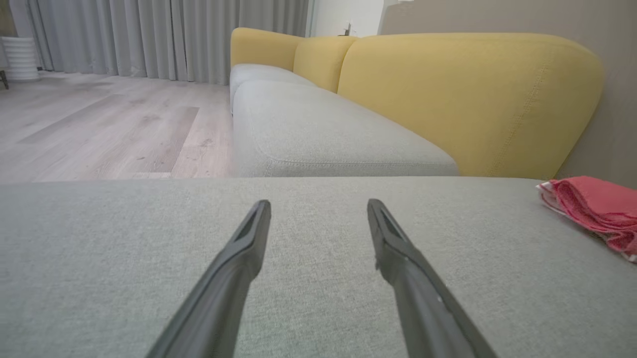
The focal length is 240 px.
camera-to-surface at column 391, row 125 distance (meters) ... 0.8
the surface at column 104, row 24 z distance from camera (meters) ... 2.5
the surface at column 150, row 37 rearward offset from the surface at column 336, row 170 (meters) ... 2.2
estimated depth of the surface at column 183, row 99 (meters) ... 2.2
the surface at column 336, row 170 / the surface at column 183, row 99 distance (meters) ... 2.2
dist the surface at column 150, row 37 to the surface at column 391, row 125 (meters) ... 3.3
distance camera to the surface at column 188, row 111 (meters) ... 1.9
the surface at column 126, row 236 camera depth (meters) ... 0.2
